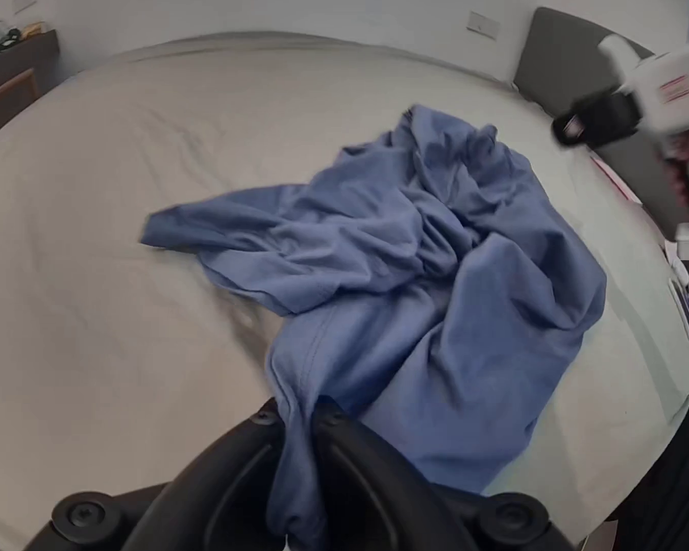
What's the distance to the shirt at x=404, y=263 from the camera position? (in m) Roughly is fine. Roughly 0.20m
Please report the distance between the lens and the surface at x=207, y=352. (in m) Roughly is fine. Roughly 0.16m
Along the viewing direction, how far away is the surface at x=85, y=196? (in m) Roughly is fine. Roughly 0.22m
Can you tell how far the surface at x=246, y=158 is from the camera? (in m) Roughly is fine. Roughly 0.30m
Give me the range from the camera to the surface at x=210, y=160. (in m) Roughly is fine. Roughly 0.29m
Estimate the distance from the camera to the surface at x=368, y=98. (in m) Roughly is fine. Roughly 0.49m
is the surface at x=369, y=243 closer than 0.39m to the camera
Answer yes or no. Yes
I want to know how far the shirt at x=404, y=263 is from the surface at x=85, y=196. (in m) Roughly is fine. Roughly 0.33m
